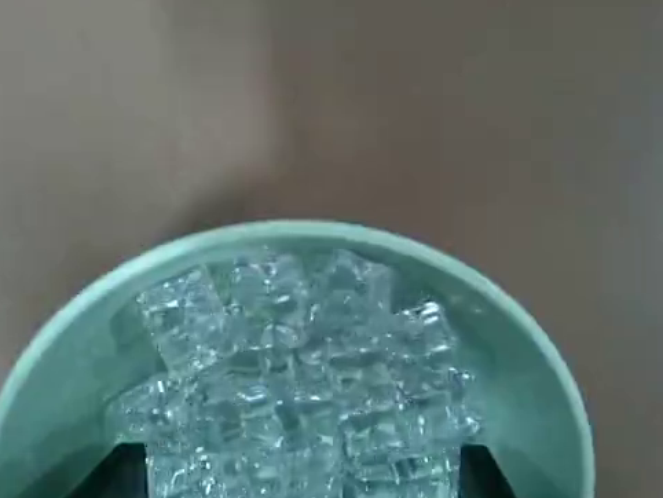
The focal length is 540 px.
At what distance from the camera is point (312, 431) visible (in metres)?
0.145

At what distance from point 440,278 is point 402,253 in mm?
13

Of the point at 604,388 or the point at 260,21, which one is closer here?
the point at 260,21

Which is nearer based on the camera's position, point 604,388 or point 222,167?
point 222,167

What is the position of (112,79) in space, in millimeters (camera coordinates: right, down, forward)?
(-59, -46, 147)

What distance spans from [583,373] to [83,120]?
0.172 metres

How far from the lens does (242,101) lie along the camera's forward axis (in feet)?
0.492

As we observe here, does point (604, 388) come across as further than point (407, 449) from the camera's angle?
Yes

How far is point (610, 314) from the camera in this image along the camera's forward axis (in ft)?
0.559

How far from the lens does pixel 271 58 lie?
0.148 metres

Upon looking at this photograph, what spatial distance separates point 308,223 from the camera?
0.369 feet

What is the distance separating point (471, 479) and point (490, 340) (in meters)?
0.033

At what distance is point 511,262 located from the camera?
0.165 m

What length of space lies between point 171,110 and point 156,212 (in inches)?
1.13

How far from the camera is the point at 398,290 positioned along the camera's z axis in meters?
0.137

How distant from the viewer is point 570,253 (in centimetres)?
16.5

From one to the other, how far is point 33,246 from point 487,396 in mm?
134

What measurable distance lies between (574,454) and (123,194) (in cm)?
13.4

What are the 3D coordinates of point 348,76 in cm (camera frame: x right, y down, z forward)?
(0.5, -4.8, 15.1)

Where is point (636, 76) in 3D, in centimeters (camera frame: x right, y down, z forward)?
(8.8, -5.0, 15.6)

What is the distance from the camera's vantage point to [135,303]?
135mm
